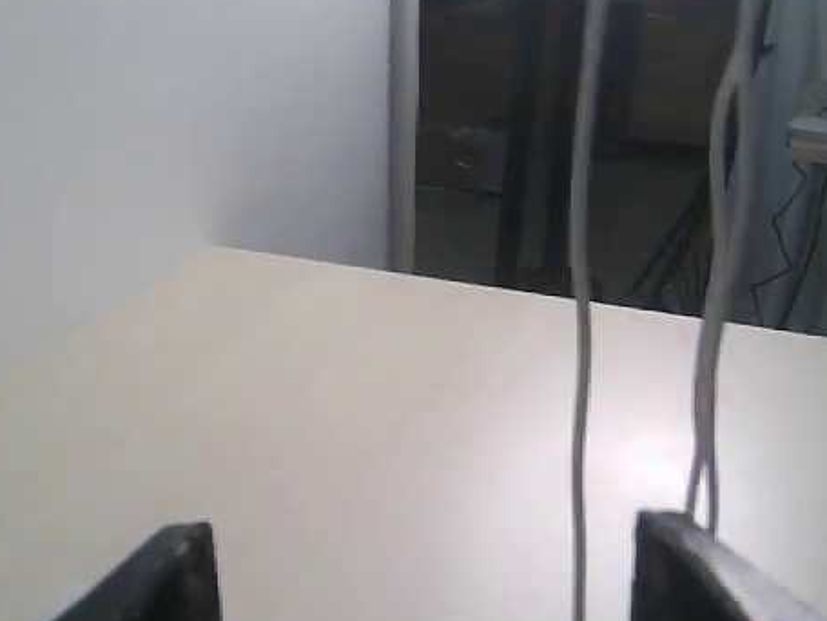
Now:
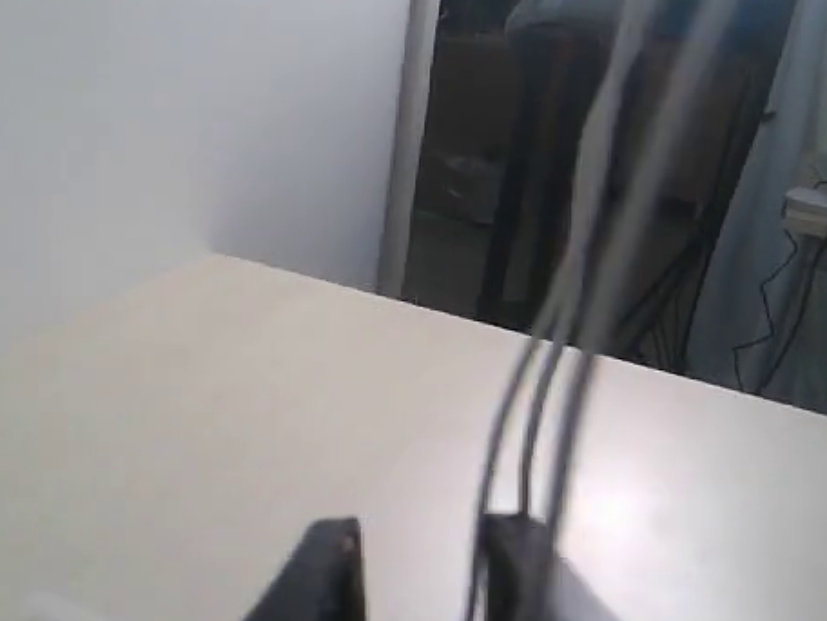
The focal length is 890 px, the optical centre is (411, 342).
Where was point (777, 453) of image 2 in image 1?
[786, 381]
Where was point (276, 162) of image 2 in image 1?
[271, 153]
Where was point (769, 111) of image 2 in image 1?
[769, 44]
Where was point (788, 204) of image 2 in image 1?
[791, 134]
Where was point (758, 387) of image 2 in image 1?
[779, 321]
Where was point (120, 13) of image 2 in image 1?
[97, 24]
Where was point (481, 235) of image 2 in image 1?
[493, 203]
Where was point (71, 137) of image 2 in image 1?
[65, 150]
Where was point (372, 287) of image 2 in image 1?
[382, 265]
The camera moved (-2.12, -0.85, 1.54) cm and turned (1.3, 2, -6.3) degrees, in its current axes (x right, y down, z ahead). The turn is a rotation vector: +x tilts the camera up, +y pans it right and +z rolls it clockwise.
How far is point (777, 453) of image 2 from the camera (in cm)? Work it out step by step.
Same point in image 1: (786, 381)
Lens distortion: small
Without the rotation = (786, 381) rotated by (-1.3, -2, 6.3) degrees = (743, 439)
Disparity in x = 743 - 777 = -34 px
Pixels from centre = 743 - 411 = 332 px
Depth = (focal length * move right - pixels from centre * move ahead) / disparity = (890 * (-2.12) - 332 * 1.54) / (-34) = (-1886.8 - 511.28) / (-34) = -2398.08 / (-34) = 70.5 cm
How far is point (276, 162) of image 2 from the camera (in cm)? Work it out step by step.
Same point in image 1: (271, 153)
Lens distortion: small
Without the rotation = (271, 153) rotated by (-1.3, -2, 6.3) degrees = (260, 157)
Disparity in x = 260 - 276 = -16 px
Pixels from centre = 260 - 411 = -151 px
Depth = (focal length * move right - pixels from centre * move ahead) / disparity = (890 * (-2.12) - (-151) * 1.54) / (-16) = (-1886.8 - (-232.54)) / (-16) = -1654.26 / (-16) = 103.4 cm
